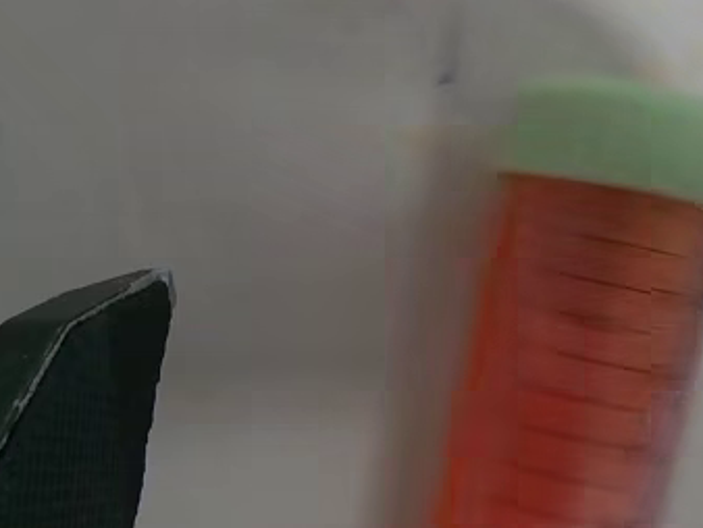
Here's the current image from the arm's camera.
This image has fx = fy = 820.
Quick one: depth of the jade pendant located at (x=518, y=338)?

not in the image

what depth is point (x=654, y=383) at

104 millimetres

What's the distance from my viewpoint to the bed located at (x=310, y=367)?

no bed visible

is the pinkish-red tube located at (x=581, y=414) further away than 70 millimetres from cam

yes

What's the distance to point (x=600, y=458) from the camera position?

104 millimetres

